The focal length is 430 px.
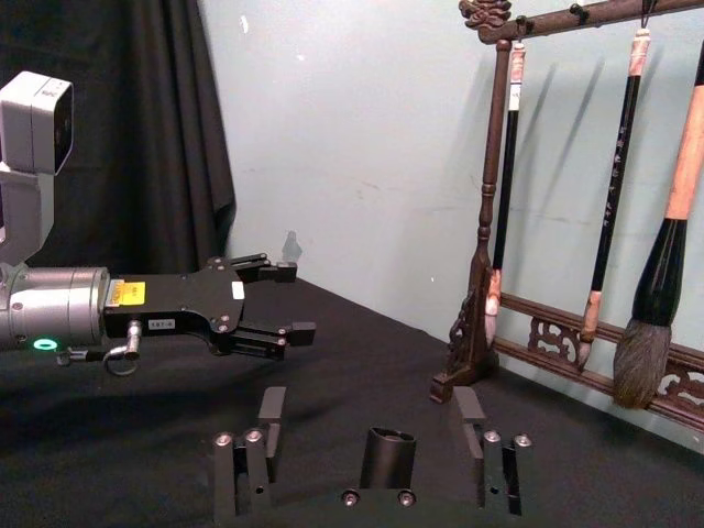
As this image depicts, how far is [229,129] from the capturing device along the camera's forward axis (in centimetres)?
92.5

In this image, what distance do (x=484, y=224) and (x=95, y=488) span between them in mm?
380

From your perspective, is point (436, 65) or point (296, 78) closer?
point (436, 65)

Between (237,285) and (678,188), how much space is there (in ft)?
1.02

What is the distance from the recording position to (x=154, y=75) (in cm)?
83.8

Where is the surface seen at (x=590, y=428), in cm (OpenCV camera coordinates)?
(21.4, 14.6, 38.1)

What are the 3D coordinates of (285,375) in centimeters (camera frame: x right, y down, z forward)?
(-6.9, 12.0, 46.7)

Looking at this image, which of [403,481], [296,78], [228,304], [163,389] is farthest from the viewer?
[296,78]

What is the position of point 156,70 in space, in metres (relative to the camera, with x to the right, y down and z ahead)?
(-0.375, -0.376, 0.836)

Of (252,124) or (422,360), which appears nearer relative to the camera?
(422,360)

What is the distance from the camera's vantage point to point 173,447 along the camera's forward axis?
0.36 m

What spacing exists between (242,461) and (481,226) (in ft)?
1.07

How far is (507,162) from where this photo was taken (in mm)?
363

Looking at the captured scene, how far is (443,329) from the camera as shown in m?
0.55

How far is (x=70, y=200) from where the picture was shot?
2.653 feet

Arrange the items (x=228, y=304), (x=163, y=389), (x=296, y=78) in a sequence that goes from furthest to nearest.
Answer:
1. (x=296, y=78)
2. (x=163, y=389)
3. (x=228, y=304)

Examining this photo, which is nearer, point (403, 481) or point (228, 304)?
point (403, 481)

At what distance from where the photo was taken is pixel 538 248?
0.44 metres

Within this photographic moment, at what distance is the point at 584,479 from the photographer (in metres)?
0.33

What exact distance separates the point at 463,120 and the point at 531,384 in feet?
0.97

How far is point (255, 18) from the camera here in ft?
2.55

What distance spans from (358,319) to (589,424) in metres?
0.31

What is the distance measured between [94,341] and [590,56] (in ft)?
1.50
